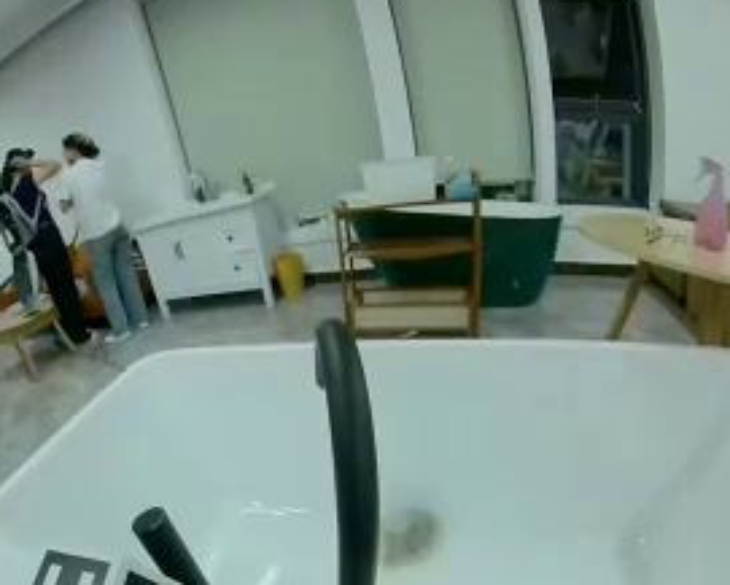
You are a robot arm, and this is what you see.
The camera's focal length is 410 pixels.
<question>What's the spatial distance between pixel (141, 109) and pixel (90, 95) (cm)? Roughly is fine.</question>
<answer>51 centimeters.</answer>
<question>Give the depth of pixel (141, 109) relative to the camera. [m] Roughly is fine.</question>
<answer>2.94 meters.</answer>
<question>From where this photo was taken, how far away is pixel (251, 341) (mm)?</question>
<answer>2338 millimeters.</answer>
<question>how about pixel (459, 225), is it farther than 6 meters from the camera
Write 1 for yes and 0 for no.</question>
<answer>0</answer>
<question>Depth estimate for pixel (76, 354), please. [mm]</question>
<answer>2458 millimeters.</answer>
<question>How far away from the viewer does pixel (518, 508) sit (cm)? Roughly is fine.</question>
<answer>84 centimeters.</answer>
